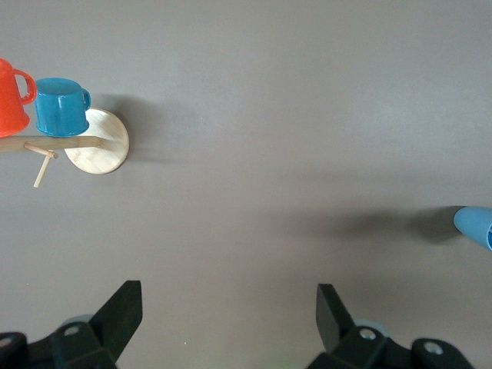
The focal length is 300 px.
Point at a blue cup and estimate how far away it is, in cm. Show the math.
Pixel: (62, 103)
Edge pixels: (60, 137), (64, 78)
Size in the image = sqrt((64 - 60)^2 + (137 - 78)^2) = 59 px
True size ≈ 8.9 cm
Distance = focal length * true size / size in the image = 300 * 8.9 / 59 = 45.3 cm
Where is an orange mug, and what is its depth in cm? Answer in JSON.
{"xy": [14, 119], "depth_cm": 33.8}
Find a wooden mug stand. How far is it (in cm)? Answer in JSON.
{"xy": [98, 151], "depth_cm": 59.4}
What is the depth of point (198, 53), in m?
0.57
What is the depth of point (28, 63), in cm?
57.9
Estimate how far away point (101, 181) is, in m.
0.62
